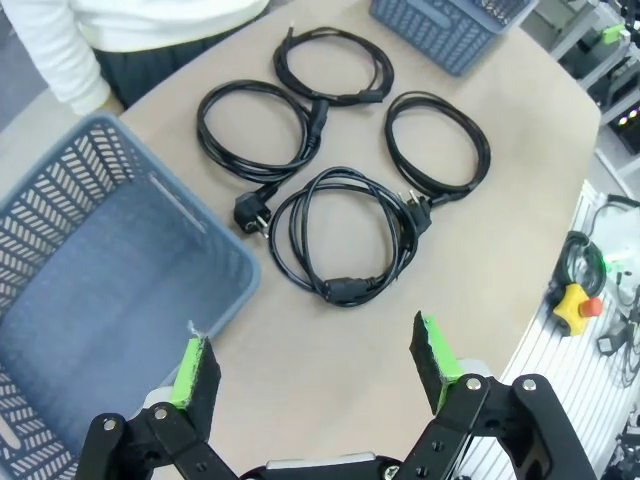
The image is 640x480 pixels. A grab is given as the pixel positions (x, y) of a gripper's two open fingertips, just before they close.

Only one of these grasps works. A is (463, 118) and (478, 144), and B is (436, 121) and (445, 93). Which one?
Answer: B

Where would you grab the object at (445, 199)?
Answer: [[455, 133], [477, 121]]

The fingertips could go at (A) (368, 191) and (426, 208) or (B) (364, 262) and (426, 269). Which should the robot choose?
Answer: B

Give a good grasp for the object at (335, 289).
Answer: [[370, 228], [427, 252]]

